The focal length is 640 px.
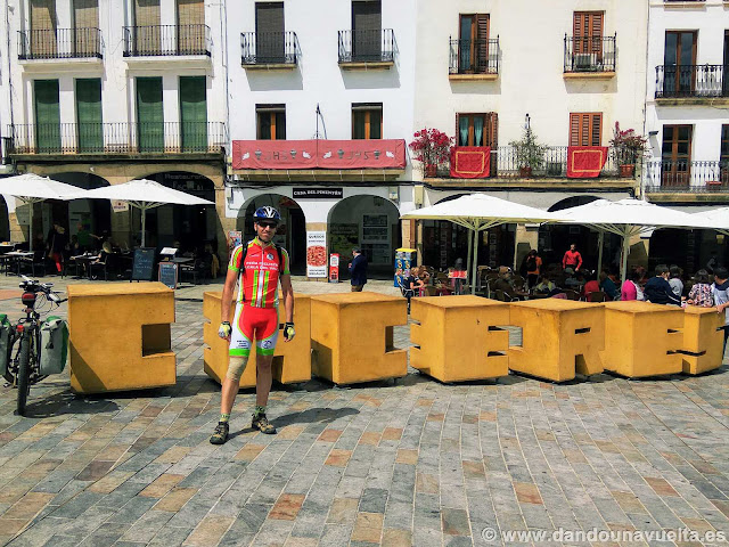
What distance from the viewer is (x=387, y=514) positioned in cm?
427

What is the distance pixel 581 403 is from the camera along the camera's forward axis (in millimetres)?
7285

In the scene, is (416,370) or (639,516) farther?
(416,370)

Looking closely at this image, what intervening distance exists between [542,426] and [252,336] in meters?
2.99

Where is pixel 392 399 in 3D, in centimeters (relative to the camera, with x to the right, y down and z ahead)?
(31, 140, 716)

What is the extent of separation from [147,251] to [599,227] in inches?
474

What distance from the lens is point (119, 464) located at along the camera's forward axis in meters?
5.02

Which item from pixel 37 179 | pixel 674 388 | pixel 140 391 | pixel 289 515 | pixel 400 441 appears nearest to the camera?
pixel 289 515

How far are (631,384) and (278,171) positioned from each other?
1613cm

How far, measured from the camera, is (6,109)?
23.6m

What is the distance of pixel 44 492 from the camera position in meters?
4.47

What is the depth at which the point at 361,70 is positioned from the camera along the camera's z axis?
879 inches

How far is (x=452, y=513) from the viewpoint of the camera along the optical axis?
14.2 ft

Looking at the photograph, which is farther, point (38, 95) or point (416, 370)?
point (38, 95)

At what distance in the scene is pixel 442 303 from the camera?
798 centimetres

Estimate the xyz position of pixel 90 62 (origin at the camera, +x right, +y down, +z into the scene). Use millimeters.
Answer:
(-9676, -7464, 22750)

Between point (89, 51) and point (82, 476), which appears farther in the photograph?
point (89, 51)

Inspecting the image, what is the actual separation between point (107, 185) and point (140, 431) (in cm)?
2071

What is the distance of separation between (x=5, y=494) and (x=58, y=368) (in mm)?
1893

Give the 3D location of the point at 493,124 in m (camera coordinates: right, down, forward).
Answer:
(4.46, -5.12, 22.20)

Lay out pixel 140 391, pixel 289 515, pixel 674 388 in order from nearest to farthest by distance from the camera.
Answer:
pixel 289 515 < pixel 140 391 < pixel 674 388

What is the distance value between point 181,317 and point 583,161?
577 inches

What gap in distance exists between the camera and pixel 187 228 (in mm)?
26000
